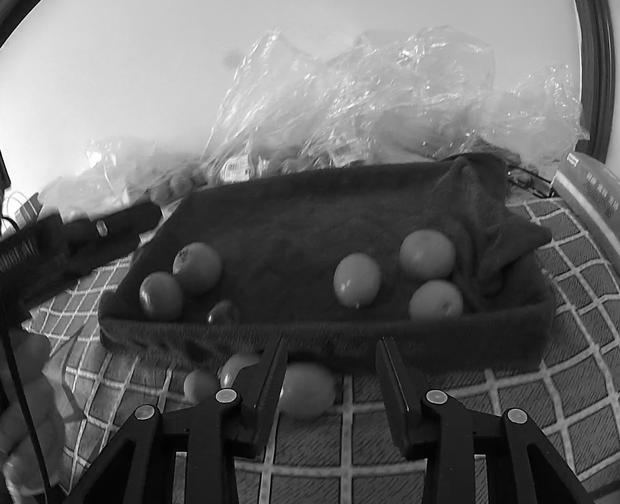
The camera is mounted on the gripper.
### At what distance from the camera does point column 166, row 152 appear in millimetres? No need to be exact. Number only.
390

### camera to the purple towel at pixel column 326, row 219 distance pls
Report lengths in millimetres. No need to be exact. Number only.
276

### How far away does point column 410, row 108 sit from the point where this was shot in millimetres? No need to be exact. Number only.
274

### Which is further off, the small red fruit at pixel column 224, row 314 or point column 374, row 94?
point column 374, row 94

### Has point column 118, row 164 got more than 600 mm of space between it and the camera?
no

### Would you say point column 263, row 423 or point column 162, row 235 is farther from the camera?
point column 162, row 235

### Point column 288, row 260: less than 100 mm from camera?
no

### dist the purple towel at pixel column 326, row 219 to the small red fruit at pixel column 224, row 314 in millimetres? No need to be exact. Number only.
144

